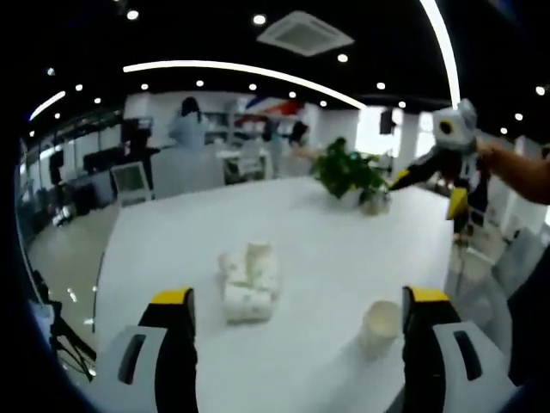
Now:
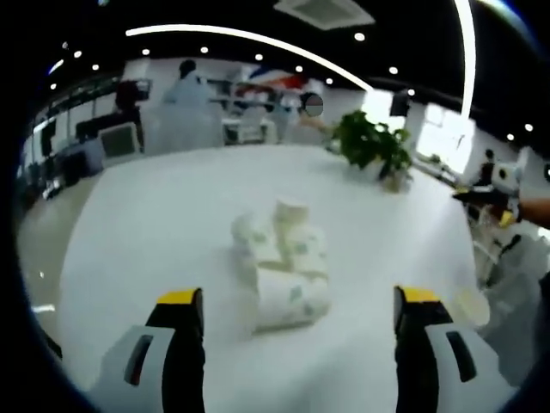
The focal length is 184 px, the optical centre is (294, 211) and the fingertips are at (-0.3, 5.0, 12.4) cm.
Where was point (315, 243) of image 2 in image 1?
[268, 269]
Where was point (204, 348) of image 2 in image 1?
[196, 348]
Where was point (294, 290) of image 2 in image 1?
[246, 297]
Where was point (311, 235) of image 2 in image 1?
[267, 264]
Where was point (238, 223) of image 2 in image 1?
[221, 258]
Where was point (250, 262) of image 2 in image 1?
[226, 282]
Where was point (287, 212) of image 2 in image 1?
[254, 249]
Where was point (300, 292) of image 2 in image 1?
[249, 299]
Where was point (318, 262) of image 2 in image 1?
[267, 282]
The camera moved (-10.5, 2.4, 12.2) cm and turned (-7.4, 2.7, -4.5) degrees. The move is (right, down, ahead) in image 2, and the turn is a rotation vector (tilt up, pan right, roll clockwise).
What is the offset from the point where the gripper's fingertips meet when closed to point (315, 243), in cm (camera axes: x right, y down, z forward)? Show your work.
Match in image 1: (268, 269)
Lens distortion: small
Without the rotation = (268, 269) rotated by (7.4, -2.7, 4.5) degrees = (257, 242)
Parallax in x = 257 − 315 = -58 px
Pixels from centre = 257 − 294 = -37 px
Depth = (focal length × move right − pixels from centre × move ahead) / parallax = (184 × (-10.5) − (-37) × 12.2) / (-58) = (-1932 − (-451.4)) / (-58) = -1480.6 / (-58) = 25.5 cm
Right of the camera = (x − centre x) × depth / focal length = (315 − 294) × 25.5 / 184 = 2.9 cm
Down from the camera = (y − centre y) × depth / focal length = (243 − 211) × 25.5 / 184 = 4.4 cm
From the fingertips = (right, down, depth) − fingertips = (2.9, 4.4, 25.5) − (-0.3, 5.0, 12.4) = (3.2, -0.6, 13.1) cm
Between the fingers? no
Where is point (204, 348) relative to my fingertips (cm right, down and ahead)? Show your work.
Match in image 1: (196, 348)
Lens distortion: too large to triangulate
Depth ≈ 14.3 cm
Right of the camera ≈ -10.0 cm
Down from the camera ≈ 15.2 cm
From the fingertips = (right, down, depth) − fingertips = (-10.0, 15.2, 14.3) − (-0.3, 5.0, 12.4) = (-9.7, 10.2, 1.9) cm
Between the fingers? no
